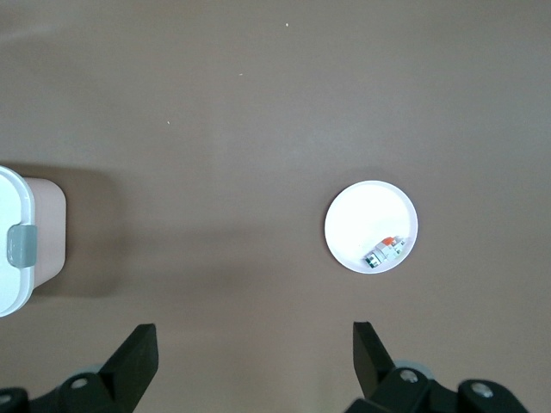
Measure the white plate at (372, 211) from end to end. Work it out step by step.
Real size ≈ 18.2 cm
Endpoints: (371, 181), (371, 273)
Size in the image = 273 − 181 = 92 px
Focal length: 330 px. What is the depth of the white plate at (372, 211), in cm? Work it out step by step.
Distance from the camera = focal length × real size ÷ size in the image = 330 × 18.2 ÷ 92 = 65.3 cm
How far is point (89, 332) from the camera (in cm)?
67.3
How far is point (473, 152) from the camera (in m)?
0.66
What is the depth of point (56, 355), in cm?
67.5
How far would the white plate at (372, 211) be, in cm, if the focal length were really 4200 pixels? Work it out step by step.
Distance from the camera = focal length × real size ÷ size in the image = 4200 × 18.2 ÷ 92 = 830.9 cm
